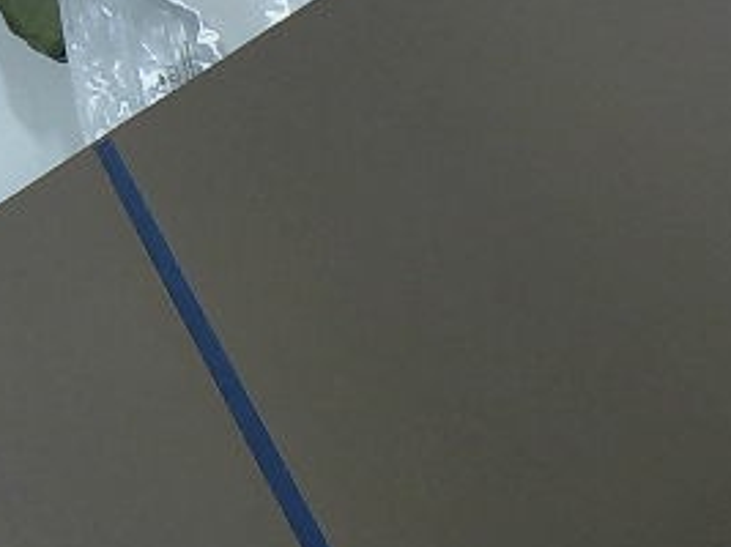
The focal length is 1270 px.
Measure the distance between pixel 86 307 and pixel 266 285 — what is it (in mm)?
90

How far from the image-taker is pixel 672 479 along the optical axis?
0.486 meters

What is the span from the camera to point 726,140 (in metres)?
0.542

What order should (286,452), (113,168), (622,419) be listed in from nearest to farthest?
(622,419), (286,452), (113,168)

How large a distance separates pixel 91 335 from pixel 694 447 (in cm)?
27.9

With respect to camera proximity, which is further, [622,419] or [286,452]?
[286,452]

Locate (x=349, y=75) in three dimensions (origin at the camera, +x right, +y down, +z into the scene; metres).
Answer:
(-0.008, -0.096, 0.618)

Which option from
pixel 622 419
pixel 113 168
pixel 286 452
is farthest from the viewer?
pixel 113 168

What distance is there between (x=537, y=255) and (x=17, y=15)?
1.370 feet

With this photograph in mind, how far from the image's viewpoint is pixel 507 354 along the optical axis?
0.530m

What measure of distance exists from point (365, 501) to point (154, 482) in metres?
0.097

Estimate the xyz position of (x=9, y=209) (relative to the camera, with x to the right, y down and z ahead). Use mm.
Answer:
(-176, -32, 645)

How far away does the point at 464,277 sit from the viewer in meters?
0.552

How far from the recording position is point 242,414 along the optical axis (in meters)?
0.557

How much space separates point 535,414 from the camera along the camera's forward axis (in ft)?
1.688

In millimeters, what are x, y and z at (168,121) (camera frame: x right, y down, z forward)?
(-97, -75, 639)

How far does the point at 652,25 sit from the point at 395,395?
0.207 metres

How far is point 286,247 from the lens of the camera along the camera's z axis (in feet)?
1.924

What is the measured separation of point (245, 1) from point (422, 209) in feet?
0.817

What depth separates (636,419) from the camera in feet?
1.643

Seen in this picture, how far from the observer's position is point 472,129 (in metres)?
0.583

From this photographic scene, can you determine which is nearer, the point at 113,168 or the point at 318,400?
the point at 318,400
